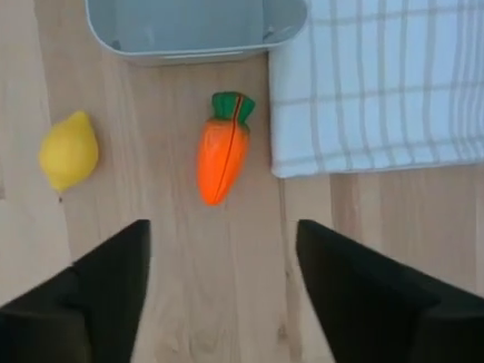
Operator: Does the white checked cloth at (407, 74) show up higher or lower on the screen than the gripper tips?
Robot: Higher
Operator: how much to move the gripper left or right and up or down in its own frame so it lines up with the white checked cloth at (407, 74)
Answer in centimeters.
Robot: Right: 16.8 cm; up: 3.4 cm
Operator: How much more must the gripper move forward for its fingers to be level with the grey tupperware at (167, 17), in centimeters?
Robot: Roughly 22.0 cm
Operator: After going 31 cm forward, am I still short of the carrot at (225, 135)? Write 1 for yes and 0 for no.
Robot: 0
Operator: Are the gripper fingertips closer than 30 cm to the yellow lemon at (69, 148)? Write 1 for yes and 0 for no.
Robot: 1
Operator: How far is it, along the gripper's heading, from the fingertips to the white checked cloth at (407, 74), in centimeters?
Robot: Roughly 21.6 cm
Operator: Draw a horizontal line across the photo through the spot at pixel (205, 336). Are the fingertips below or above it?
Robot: Above
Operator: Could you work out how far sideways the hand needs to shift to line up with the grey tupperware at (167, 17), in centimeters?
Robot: Left: 3.3 cm
